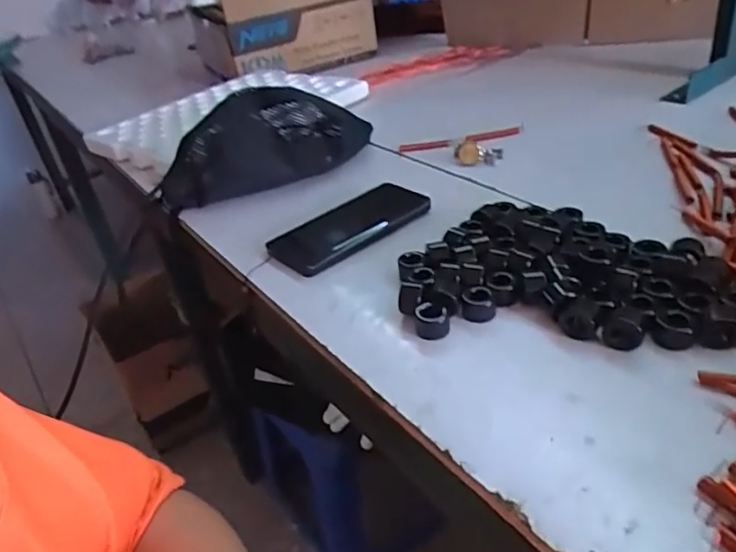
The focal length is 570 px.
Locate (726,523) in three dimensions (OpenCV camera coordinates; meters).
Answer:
(0.176, 0.121, 0.279)

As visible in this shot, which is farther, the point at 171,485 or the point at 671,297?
the point at 671,297

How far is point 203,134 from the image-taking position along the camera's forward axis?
26.52 inches

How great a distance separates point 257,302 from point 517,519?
1.027 ft

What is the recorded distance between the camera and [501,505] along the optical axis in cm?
31.5

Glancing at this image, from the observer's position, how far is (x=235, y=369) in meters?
0.89

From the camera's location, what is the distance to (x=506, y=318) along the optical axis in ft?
1.46

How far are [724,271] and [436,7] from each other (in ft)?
3.92

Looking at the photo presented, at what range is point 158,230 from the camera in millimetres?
816

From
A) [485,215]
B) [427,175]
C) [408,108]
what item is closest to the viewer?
[485,215]

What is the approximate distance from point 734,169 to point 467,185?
0.880ft

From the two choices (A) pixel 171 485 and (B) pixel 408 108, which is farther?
(B) pixel 408 108

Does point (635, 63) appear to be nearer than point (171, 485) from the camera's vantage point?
No

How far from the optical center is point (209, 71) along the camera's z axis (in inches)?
58.52

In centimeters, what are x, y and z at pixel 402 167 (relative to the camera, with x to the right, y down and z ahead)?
(4.4, -13.9, 73.2)

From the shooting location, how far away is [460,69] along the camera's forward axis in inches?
43.00

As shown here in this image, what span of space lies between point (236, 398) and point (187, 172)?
1.431ft

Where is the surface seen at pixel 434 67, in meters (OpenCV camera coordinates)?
(0.129, -0.407, 1.114)

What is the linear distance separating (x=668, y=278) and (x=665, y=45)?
759mm

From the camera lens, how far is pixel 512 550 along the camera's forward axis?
2.887ft

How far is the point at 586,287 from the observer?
0.43m

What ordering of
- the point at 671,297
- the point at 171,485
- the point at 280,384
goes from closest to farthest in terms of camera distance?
the point at 171,485, the point at 671,297, the point at 280,384

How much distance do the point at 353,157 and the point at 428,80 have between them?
1.353 ft
